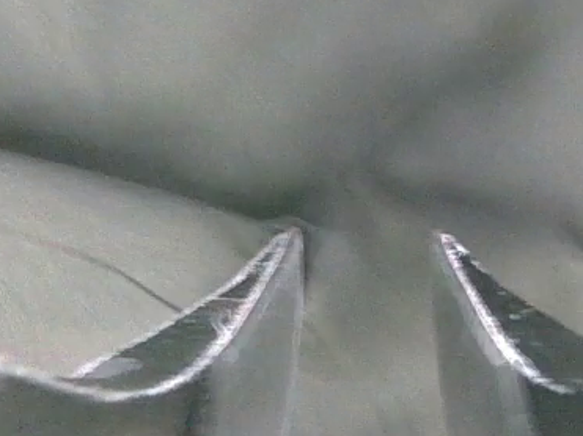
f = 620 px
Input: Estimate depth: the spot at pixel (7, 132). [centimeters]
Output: I'd say 15.1 centimeters.
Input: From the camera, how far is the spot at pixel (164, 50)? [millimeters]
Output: Around 148 millimeters.
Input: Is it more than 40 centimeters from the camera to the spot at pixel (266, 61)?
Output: no
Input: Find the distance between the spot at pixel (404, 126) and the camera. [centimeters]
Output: Approximately 15.7 centimeters.
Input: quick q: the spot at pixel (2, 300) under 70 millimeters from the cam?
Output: no
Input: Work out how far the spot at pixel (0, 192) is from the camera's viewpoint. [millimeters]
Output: The depth is 151 millimeters.
